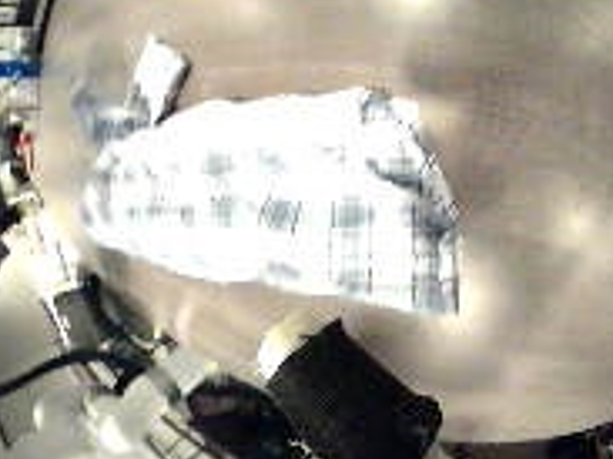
[request] I'd like the distance from the camera to pixel <420, 266>.
[reply] 6.7 inches
[request] At what distance from the camera does pixel <102, 31> appear?
[reply] 12.0 inches
[request] How much distance separates the camera from pixel <192, 326>?
[reply] 16.1 inches
[request] Can you measure pixel <212, 75> to pixel <192, 326>?
[reply] 15.5 inches
[request] Along the viewing direction, how far away is pixel <212, 75>?
[reply] 9.4 inches
[request] the depth at pixel <98, 212>?
[reply] 12.9 inches
[request] In this image, is pixel <393, 279> over 3 inches away from the camera? (yes/no)
[reply] yes
[request] For this image, determine the depth of pixel <296, 108>.
[reply] 6.9 inches
